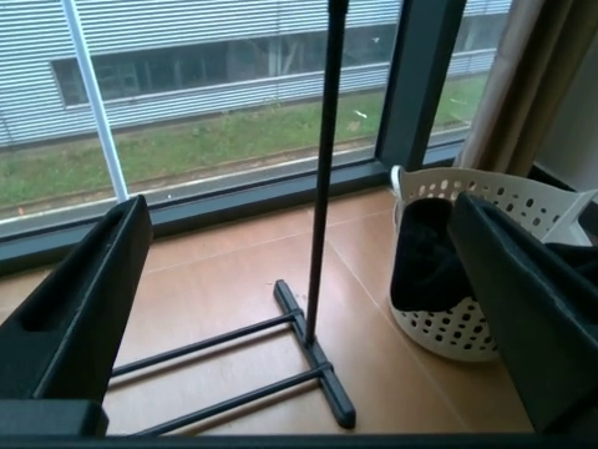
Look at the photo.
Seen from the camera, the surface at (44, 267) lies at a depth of 1067mm.
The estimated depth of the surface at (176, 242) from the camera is 1149mm.
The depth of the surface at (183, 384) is 788mm.
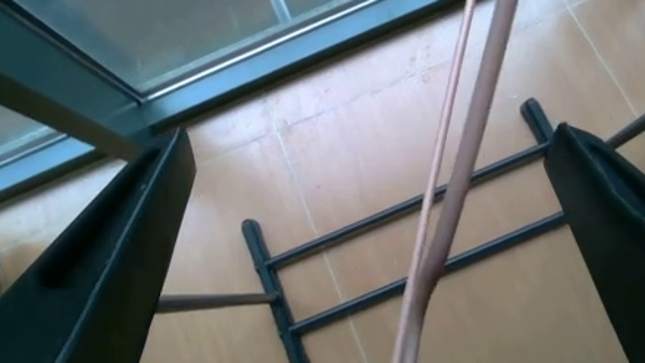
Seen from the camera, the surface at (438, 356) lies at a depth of 1049mm.
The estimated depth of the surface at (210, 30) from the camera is 1121mm.
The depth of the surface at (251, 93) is 1255mm.
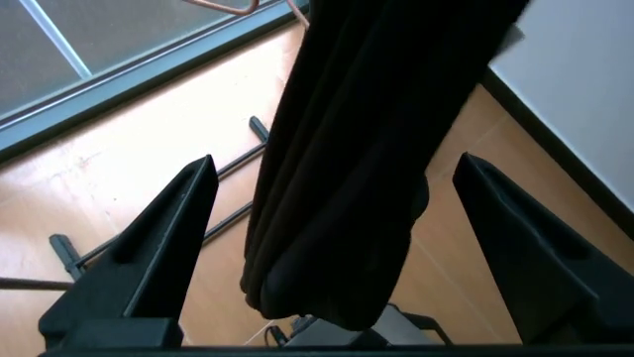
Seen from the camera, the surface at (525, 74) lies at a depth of 1279mm.
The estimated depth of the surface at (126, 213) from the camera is 1049mm.
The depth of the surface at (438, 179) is 1283mm.
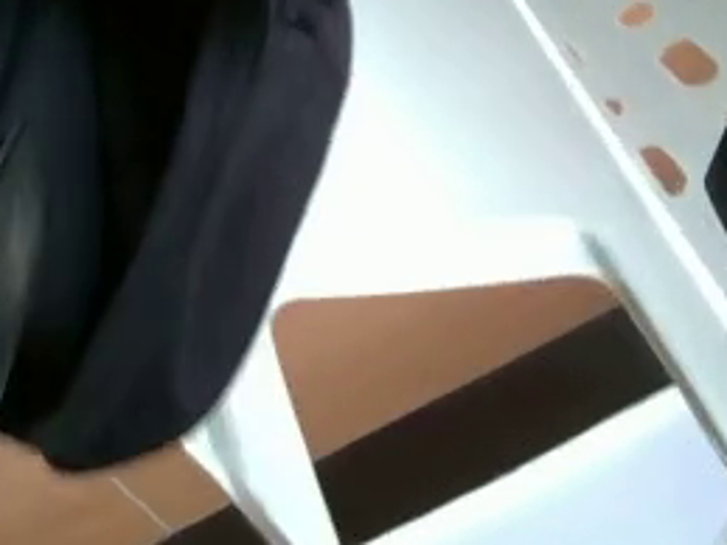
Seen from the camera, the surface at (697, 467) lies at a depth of 648mm.
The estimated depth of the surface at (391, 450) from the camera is 722mm.
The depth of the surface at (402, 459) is 717mm.
